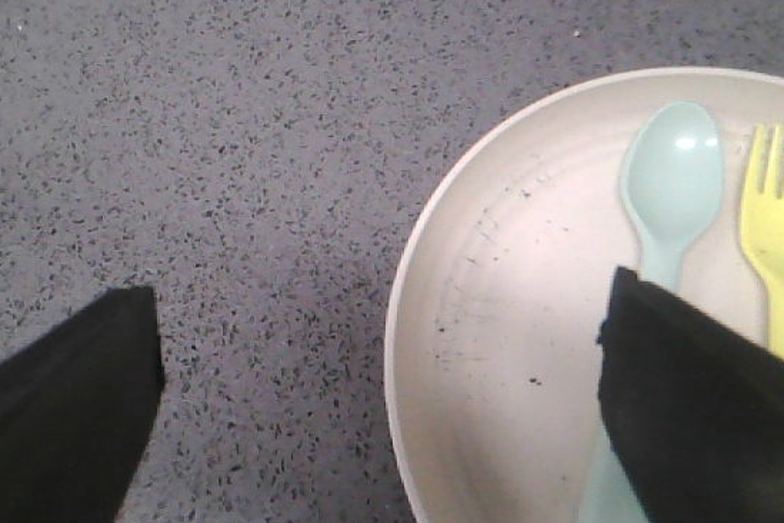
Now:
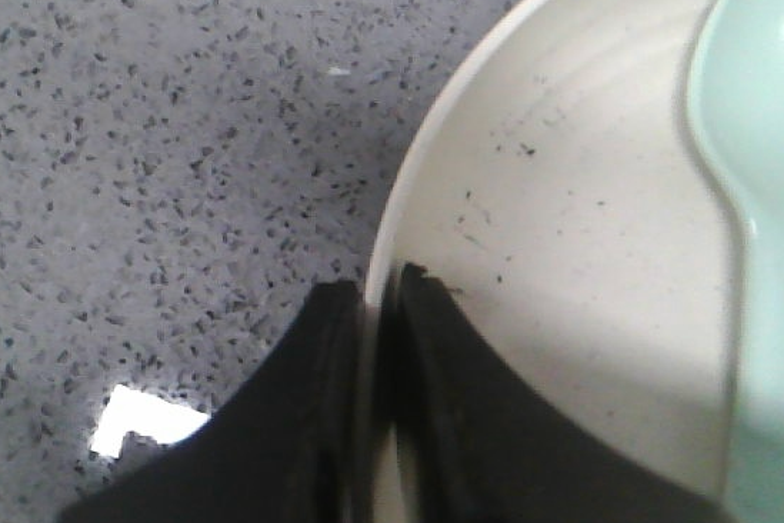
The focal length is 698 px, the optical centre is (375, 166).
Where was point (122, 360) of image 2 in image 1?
[296, 317]
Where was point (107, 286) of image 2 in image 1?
[286, 277]
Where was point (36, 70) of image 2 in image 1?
[240, 166]
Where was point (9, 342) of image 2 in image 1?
[233, 311]
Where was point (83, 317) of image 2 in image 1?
[273, 295]
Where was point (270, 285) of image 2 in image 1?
[377, 270]
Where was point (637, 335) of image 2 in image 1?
[597, 286]
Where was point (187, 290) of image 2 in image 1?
[330, 276]
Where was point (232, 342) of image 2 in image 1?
[357, 303]
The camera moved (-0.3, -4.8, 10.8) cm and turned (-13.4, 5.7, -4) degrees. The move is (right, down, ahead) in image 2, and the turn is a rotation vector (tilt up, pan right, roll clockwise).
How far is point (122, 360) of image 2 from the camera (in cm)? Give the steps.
Match in image 1: (296, 317)
Lens distortion: small
Corrected for the turn = (296, 317) rotated by (13.4, -5.7, 4) degrees = (222, 144)
Parallax in y = 144 − 360 = -216 px
Pixels from centre = 144 − 166 = -22 px
Depth = (focal length × move down − pixels from centre × move ahead) ÷ parallax = (698 × (-4.8) − (-22) × 10.8) ÷ (-216) = (-3350.4 − (-237.6)) ÷ (-216) = -3112.8 ÷ (-216) = 14.4 cm
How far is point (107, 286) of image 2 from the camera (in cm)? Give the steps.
Match in image 1: (286, 277)
Lens distortion: small
Corrected for the turn = (286, 277) rotated by (13.4, -5.7, 4) degrees = (213, 104)
Parallax in y = 104 − 286 = -182 px
Pixels from centre = 104 − 166 = -62 px
Depth = (focal length × move down − pixels from centre × move ahead) ÷ parallax = (698 × (-4.8) − (-62) × 10.8) ÷ (-182) = (-3350.4 − (-669.6)) ÷ (-182) = -2680.8 ÷ (-182) = 14.7 cm
